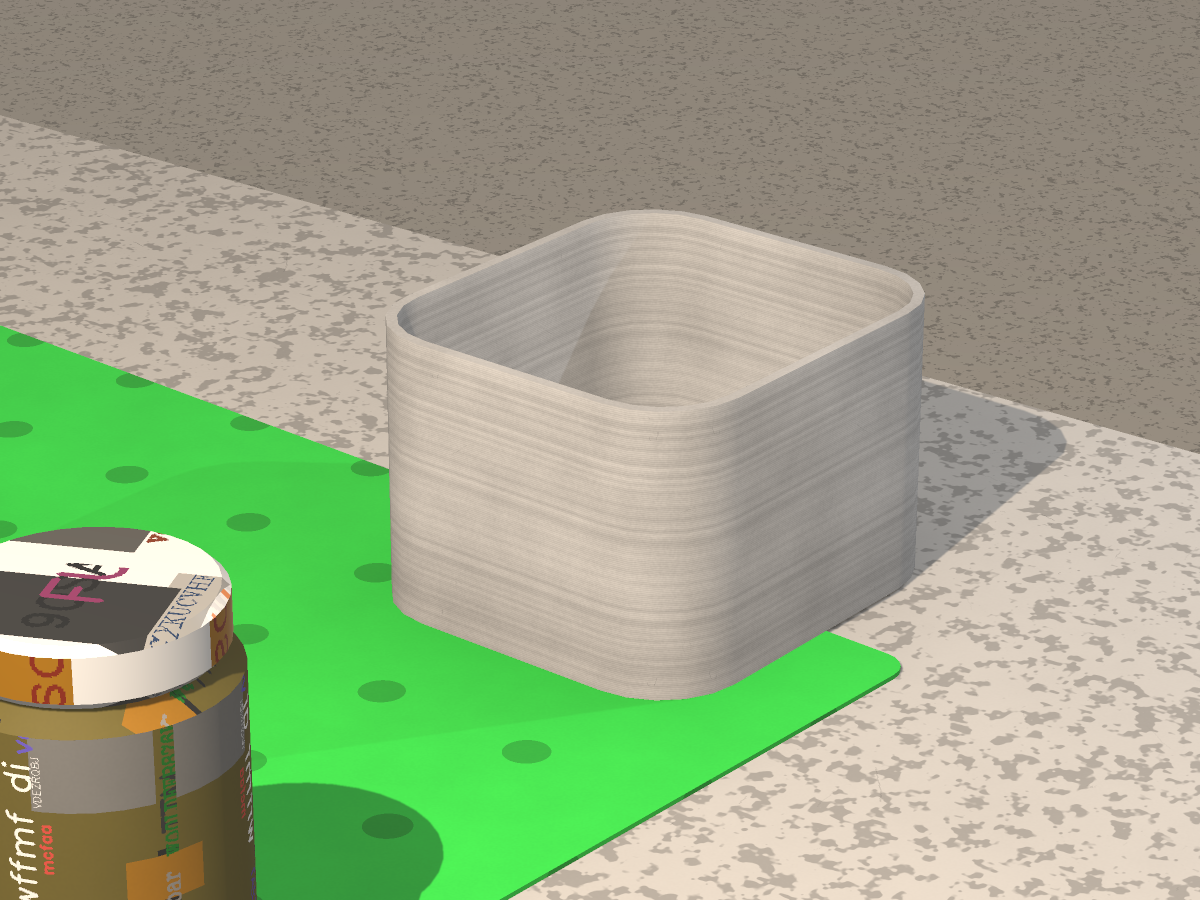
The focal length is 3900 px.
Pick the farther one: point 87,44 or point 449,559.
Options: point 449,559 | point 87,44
point 87,44
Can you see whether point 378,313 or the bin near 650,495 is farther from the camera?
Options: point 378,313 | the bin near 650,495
point 378,313
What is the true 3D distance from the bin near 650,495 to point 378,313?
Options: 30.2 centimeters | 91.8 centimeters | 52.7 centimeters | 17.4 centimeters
30.2 centimeters
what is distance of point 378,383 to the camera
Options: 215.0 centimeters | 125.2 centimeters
125.2 centimeters
